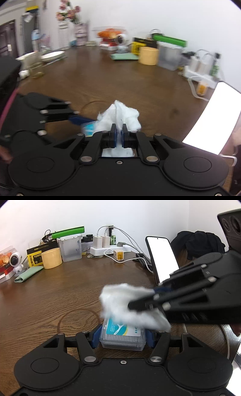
Input: depth check: the crumpled white tissue at column 120, row 302 vs the wooden table at column 60, row 293, which is farther
Tell me briefly.
Output: I think the wooden table.
Input: By how much does the camera's distance to the yellow cup at column 52, row 260 exceed its distance to the lit phone at column 162, row 258, in inches? Tell me briefly.
Output: Roughly 5.3 inches.
Input: From this vantage point, how far off is pixel column 42, row 328, in inches? Tell me briefly.
Output: Pixel column 42, row 328 sits about 6.2 inches away.
Input: Which lies at a shorter distance from the camera: pixel column 85, row 257 or pixel column 96, row 383? Tell me briefly.
Output: Should be pixel column 96, row 383.
Input: please estimate depth for pixel column 105, row 251
Answer in inches. Tell me briefly.
Output: The depth is 17.3 inches.
Input: Please report the distance between the lens and pixel column 41, row 298. Answer in inches. Tell me briefly.
Output: 9.1 inches from the camera.
